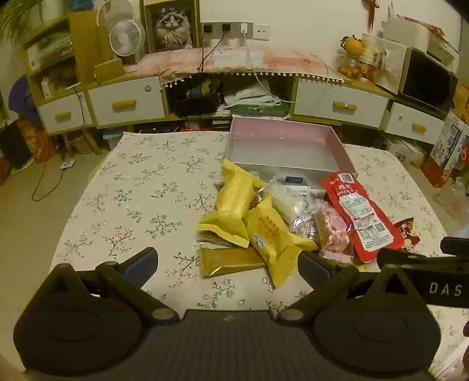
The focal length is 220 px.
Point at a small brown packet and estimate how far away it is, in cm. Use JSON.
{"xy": [233, 259], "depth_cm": 28.0}
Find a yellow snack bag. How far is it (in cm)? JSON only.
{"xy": [235, 197], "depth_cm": 29.5}
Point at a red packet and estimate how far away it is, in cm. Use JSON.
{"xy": [372, 232], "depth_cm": 26.0}
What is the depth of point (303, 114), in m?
0.868
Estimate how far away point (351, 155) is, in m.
0.486
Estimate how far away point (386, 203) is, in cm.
36.8
